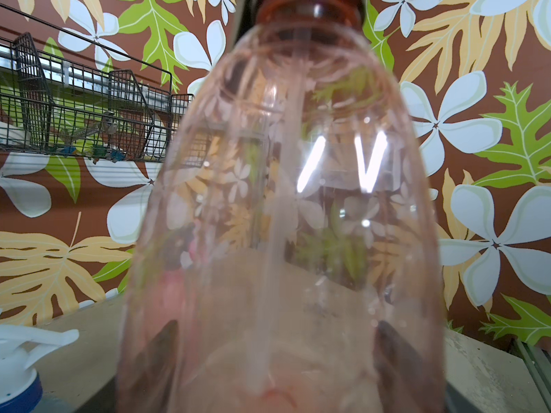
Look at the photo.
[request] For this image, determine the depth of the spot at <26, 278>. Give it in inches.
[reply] Around 15.6 inches.
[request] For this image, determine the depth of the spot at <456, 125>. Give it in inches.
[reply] Around 20.2 inches.
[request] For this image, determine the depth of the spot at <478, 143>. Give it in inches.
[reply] Around 19.5 inches.
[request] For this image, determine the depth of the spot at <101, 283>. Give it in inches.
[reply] Around 19.4 inches.
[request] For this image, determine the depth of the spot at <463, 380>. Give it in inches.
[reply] Around 15.1 inches.
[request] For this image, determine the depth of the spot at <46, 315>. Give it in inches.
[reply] Around 16.8 inches.
